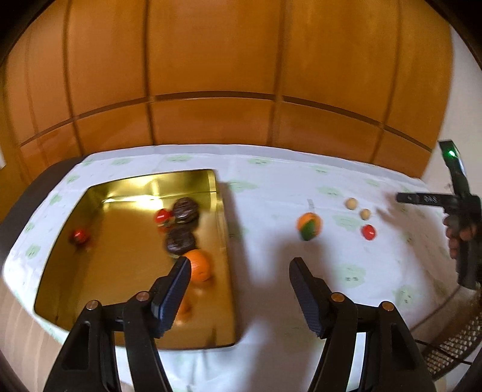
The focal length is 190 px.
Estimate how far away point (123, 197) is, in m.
0.322
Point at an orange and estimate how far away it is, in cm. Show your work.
Position in the image: (199, 263)
Opposite edges: (193, 249), (203, 281)
Size in the image = √((203 - 193)² + (281 - 249)²) = 34 px
Actual size ≈ 3.9 cm
Distance from the camera = focal length · actual size / size in the image = 190 · 3.9 / 34 = 21.8 cm
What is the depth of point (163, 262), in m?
0.235
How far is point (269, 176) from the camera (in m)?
0.408
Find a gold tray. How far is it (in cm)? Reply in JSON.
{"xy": [124, 255], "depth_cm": 23.6}
